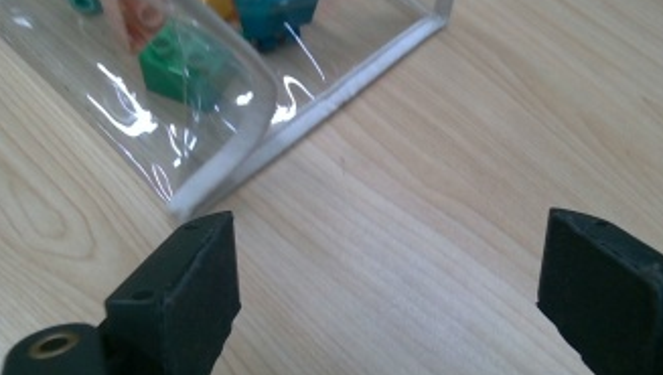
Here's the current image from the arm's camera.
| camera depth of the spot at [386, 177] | 20.7 centimeters |
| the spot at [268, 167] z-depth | 19.9 centimeters |
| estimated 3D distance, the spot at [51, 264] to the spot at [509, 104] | 23.4 centimeters |
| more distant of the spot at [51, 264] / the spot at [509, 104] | the spot at [509, 104] |
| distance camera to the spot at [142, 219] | 17.6 centimeters |
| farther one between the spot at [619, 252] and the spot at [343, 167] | the spot at [343, 167] |
